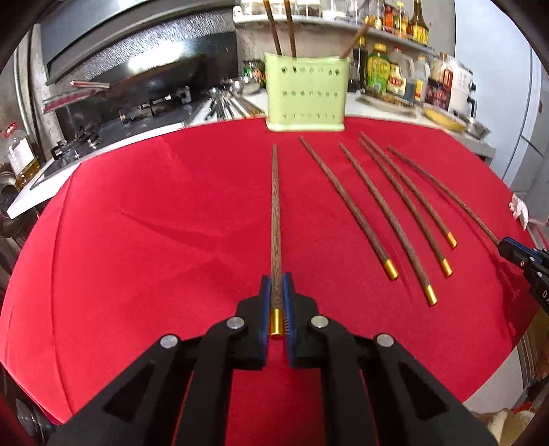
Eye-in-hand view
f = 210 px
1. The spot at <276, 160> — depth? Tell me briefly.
The spot at <276, 160> sits 10.0 inches from the camera.
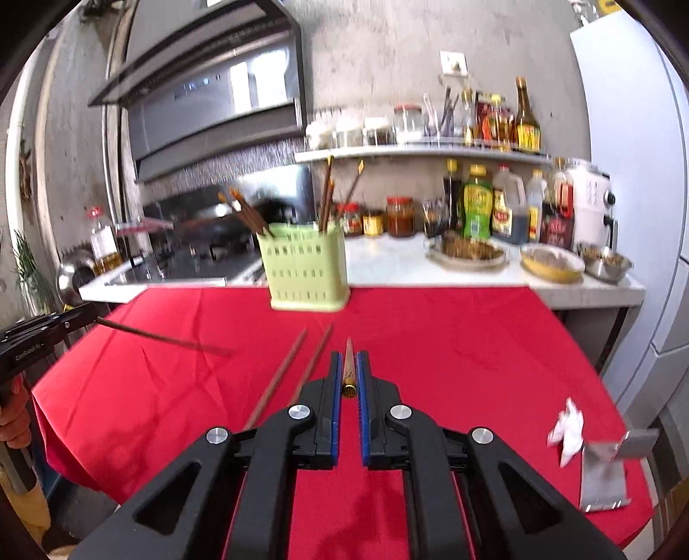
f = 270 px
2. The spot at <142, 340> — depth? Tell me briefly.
The spot at <142, 340> sits 15.5 inches from the camera.
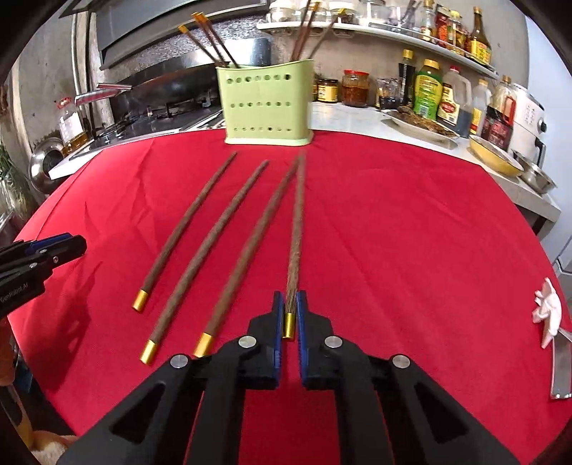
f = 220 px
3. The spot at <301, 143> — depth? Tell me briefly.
The spot at <301, 143> sits 12.1 inches from the camera.
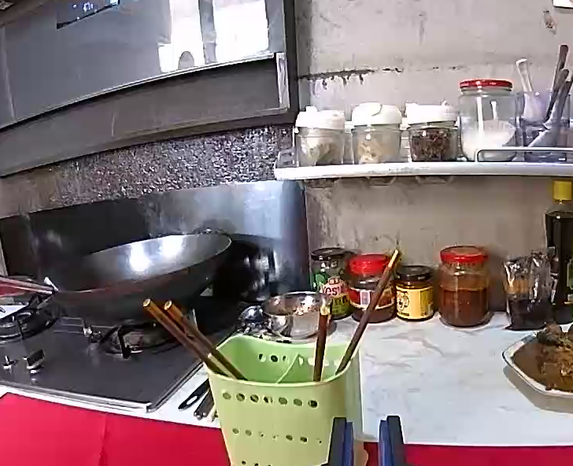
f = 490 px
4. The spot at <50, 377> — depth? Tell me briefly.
The spot at <50, 377> sits 29.4 inches from the camera.
